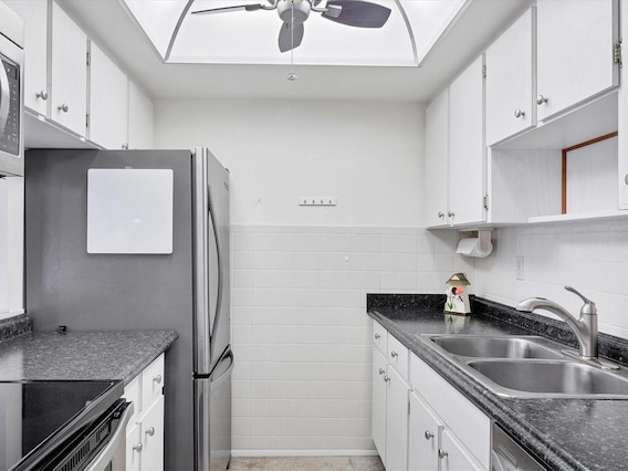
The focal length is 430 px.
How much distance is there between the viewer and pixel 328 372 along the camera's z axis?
2.87m

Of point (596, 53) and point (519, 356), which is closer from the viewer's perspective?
point (596, 53)

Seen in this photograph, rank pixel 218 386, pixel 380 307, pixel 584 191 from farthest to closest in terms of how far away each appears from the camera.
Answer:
pixel 380 307
pixel 218 386
pixel 584 191

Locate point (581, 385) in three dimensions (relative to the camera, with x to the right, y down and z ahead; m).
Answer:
(0.93, 0.52, 1.53)

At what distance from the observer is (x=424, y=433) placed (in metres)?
1.75

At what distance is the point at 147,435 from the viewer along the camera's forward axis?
5.47 ft

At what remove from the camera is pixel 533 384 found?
64.0 inches

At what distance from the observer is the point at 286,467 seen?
2.69 metres

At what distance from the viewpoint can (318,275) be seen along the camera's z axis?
288 cm

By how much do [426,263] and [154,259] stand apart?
1755 millimetres

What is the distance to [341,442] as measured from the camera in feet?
9.40

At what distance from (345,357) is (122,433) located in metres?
1.82

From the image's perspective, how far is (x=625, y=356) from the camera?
5.00 ft

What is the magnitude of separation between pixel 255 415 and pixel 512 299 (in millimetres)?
1742

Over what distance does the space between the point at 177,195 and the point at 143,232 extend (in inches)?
9.4

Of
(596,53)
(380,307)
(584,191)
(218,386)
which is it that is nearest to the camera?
(596,53)

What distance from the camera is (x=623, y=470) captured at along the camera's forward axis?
2.71 ft

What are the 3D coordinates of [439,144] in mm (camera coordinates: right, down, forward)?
(761, -554, 2654)

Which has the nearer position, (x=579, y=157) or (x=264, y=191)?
(x=579, y=157)

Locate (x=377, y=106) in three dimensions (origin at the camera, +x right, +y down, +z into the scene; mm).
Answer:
(430, -873, 2948)

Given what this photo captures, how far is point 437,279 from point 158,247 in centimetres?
182

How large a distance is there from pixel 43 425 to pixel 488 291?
243cm

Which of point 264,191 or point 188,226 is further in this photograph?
point 264,191
